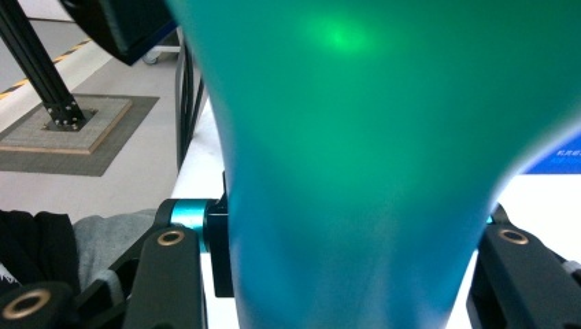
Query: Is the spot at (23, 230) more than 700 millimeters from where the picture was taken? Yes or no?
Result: no
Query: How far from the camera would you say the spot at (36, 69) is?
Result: approx. 1347 millimeters
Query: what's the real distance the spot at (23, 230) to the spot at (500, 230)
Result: approx. 414 millimeters
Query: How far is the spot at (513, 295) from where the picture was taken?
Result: approx. 55 millimeters
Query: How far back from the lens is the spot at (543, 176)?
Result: approx. 266 millimeters
